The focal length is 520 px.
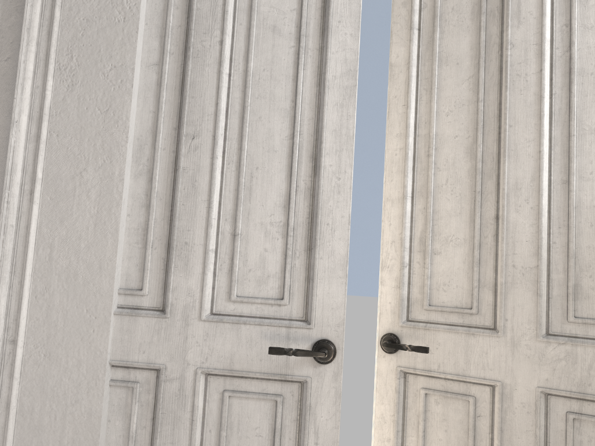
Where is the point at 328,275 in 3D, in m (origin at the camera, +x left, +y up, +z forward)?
(-0.10, -0.16, 1.69)

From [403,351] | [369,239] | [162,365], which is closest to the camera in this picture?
[162,365]

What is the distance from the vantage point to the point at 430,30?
2099mm

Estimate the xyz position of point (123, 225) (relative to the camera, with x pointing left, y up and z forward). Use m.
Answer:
(0.61, 0.01, 1.80)

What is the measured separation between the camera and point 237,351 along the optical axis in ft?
5.59

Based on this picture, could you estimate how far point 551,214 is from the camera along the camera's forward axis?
1796 millimetres

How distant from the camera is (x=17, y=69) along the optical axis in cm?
182

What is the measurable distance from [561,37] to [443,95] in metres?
0.45

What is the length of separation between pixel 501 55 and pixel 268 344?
1.37 meters

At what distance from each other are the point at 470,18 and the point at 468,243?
88cm

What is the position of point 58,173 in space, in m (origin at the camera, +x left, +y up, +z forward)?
(0.84, 0.19, 1.82)

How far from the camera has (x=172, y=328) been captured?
1.73 meters

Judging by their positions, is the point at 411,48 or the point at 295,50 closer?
the point at 295,50

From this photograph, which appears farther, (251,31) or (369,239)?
(369,239)

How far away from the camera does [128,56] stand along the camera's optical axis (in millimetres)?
1835

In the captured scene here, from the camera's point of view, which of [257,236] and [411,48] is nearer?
[257,236]

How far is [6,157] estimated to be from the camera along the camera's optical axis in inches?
72.9

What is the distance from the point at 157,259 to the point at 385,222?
90 cm

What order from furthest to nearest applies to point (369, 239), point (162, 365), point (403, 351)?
1. point (369, 239)
2. point (403, 351)
3. point (162, 365)

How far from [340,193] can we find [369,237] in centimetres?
4128

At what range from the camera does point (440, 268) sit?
1.97 m

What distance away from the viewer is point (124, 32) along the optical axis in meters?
1.85

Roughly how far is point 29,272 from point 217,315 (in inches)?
26.7
